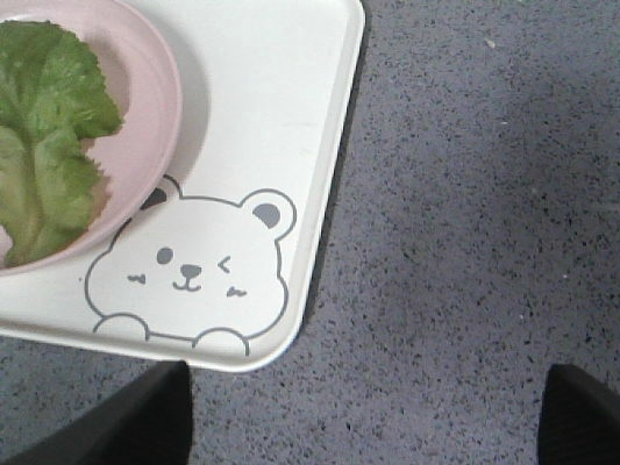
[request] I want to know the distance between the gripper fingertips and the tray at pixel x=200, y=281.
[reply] 0.228 metres away.
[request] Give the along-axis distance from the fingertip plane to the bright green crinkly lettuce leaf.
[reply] About 0.254 metres, forward only.
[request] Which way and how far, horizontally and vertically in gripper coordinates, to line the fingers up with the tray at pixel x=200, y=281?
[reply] To center the tray at pixel x=200, y=281 on the tool axis, the gripper moves 0.095 metres left and 0.056 metres down.
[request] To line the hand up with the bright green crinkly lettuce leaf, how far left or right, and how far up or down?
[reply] 0.184 metres left and 0.037 metres up in the tool frame.
